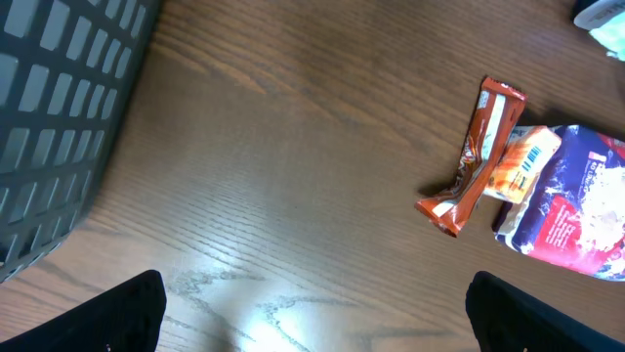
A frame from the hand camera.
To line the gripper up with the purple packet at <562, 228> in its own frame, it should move 0.236 metres right and 0.103 metres down.
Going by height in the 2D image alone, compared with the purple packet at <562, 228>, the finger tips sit lower.
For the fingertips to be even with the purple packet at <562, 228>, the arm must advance 0.176 metres.
